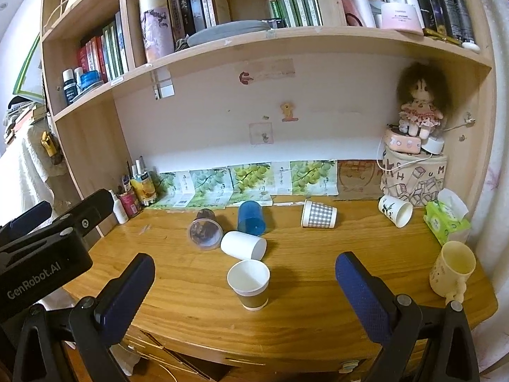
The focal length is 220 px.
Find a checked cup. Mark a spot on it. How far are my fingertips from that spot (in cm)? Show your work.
Where the fingertips would meet: pixel (248, 251), depth ≈ 12.9 cm
Checked cup: pixel (318, 213), depth ≈ 50.6 cm
Ahead = object depth - fingertip depth = 50.6 - 12.9 = 37.7 cm
Right of the fingertips ≈ 17.3 cm
Down from the fingertips ≈ 1.8 cm
Distance = √(ahead² + right² + down²) = √(37.7² + 17.3² + 1.8²) = 41.5 cm
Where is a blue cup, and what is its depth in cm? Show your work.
Pixel: (251, 218)
Edge pixels: (237, 217), (264, 219)
Span in the image = √((264 - 237)² + (219 - 217)²) = 27 px
Actual span ≈ 7.0 cm
Distance = focal length × actual span / span in the image = 220 × 7.0 / 27 = 57.0 cm
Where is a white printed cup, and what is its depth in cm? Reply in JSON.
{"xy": [395, 211], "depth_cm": 45.0}
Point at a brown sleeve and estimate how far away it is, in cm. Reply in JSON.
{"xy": [253, 299], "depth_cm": 33.7}
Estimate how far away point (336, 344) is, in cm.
26.7
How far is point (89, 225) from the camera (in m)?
0.103
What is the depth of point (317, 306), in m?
0.345
